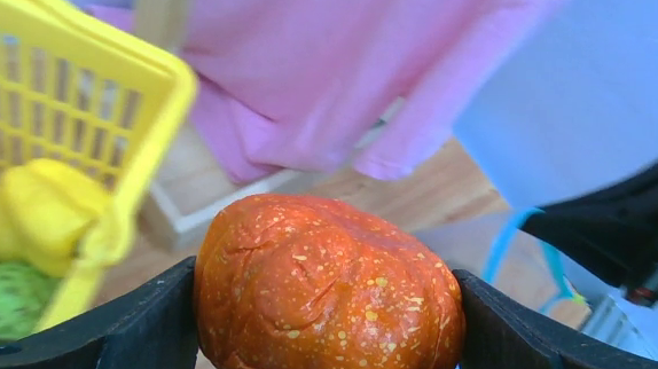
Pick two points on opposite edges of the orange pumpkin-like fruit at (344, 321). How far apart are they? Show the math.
True size: about 7.3 cm
Endpoints: (196, 268), (456, 362)
Size in the image = sqrt((456 - 196)^2 + (362 - 268)^2) = 276 px
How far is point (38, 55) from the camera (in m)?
0.30
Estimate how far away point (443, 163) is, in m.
0.76
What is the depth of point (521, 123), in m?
0.79
